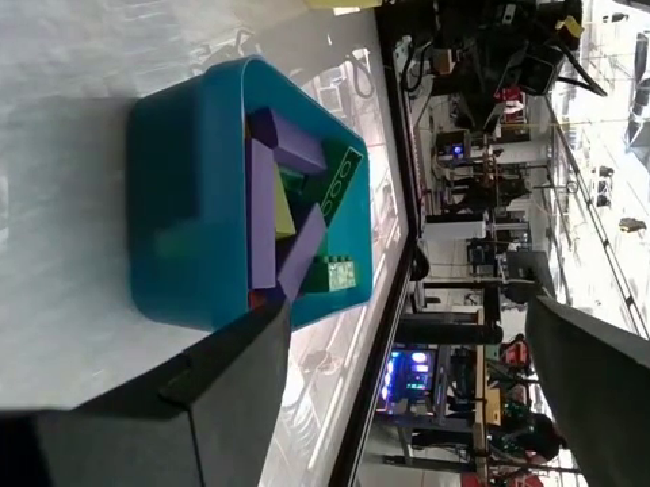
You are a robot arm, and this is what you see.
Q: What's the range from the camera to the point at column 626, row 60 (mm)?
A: 3304
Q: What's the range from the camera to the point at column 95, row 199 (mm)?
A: 194
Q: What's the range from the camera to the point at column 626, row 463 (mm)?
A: 68
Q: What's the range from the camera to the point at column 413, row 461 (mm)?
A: 3813
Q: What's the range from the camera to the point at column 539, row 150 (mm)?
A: 3585
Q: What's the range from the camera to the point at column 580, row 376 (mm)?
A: 79
